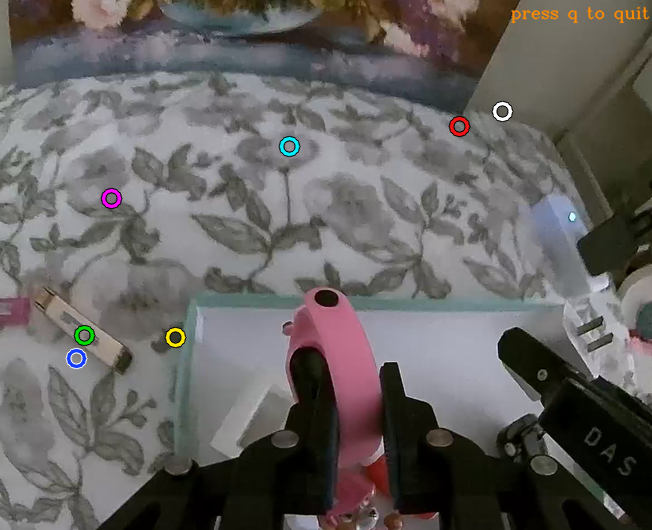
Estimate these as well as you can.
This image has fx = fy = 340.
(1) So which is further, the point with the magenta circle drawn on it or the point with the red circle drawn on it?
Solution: The point with the red circle drawn on it
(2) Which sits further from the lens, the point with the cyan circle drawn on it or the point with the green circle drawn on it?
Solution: The point with the cyan circle drawn on it
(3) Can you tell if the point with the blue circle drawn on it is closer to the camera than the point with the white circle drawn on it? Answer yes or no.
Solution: Yes
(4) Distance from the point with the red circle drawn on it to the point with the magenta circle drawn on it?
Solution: Approximately 14.6 inches
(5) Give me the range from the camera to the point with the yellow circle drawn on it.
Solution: Approximately 7.6 inches
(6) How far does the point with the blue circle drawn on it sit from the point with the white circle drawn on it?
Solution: Approximately 22.8 inches
